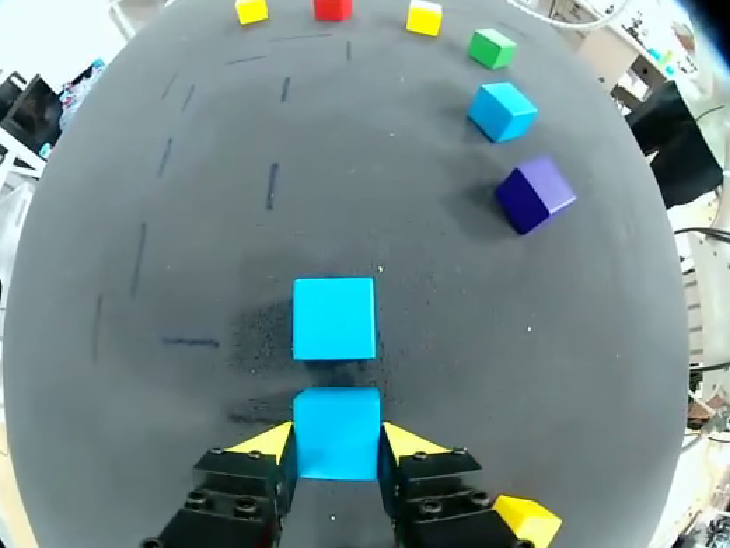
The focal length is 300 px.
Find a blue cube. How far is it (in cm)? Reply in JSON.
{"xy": [335, 426], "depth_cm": 9.4}
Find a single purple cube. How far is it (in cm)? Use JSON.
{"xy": [533, 192], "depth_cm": 11.4}
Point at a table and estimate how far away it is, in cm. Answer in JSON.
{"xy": [154, 184], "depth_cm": 15.5}
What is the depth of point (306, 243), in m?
0.143
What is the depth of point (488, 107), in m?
0.133
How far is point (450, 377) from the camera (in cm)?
13.0
